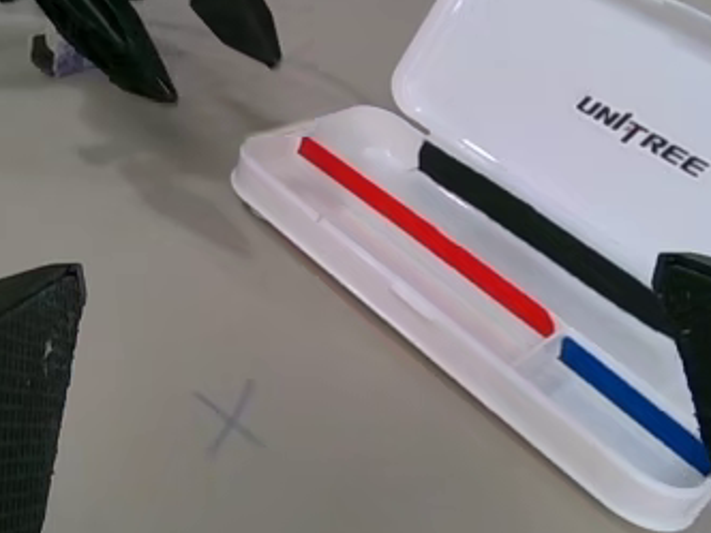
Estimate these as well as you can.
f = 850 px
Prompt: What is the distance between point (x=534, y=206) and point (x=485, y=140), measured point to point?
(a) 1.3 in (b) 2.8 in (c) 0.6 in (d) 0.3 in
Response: a

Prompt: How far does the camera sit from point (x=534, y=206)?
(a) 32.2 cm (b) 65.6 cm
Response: a

